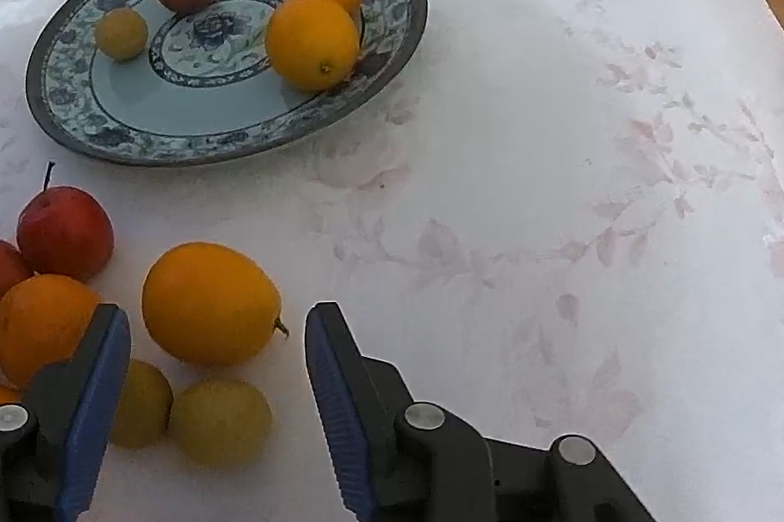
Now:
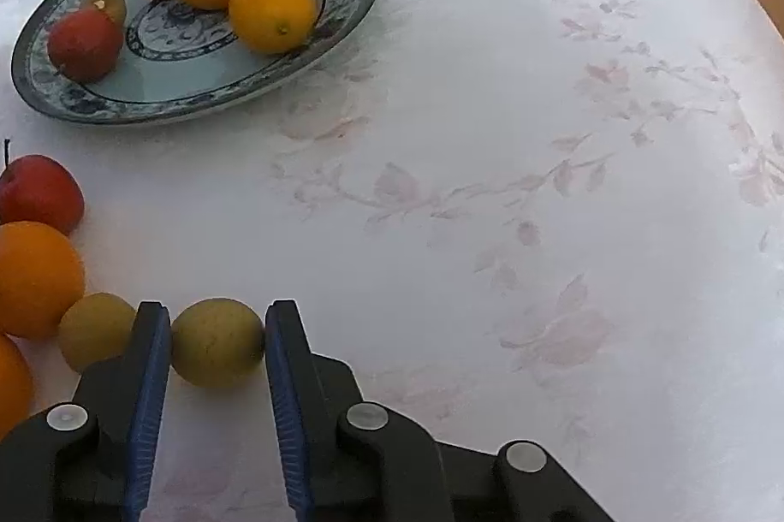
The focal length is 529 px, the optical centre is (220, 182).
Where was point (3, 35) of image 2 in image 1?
[16, 40]
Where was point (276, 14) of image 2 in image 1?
[318, 49]
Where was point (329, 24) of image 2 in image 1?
[370, 57]
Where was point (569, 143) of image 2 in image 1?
[612, 207]
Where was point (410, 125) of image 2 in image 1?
[454, 179]
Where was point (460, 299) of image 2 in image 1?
[499, 375]
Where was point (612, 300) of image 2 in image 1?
[643, 378]
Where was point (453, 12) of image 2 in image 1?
[496, 49]
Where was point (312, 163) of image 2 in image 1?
[352, 217]
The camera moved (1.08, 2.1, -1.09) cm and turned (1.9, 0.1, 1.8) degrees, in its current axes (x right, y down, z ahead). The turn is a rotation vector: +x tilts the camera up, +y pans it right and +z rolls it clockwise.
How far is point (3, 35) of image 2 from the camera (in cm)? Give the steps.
In image 1: (16, 40)
Lens distortion: too large to triangulate
Depth ≈ 29.9 cm
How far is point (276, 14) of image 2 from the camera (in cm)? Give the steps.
In image 1: (318, 49)
Lens distortion: small
Corrected for the turn = (318, 49) rotated by (-1.9, -0.1, -1.8) degrees = (312, 65)
Parallax in y = 65 - 14 = 51 px
Pixels from centre = 65 - 182 = -117 px
Depth = (focal length * move down - pixels from centre * move ahead) / parallax = (529 * 2.1 - (-117) * (-1.09)) / 51 = (1110.9 - 127.53) / 51 = 983.37 / 51 = 19.3 cm
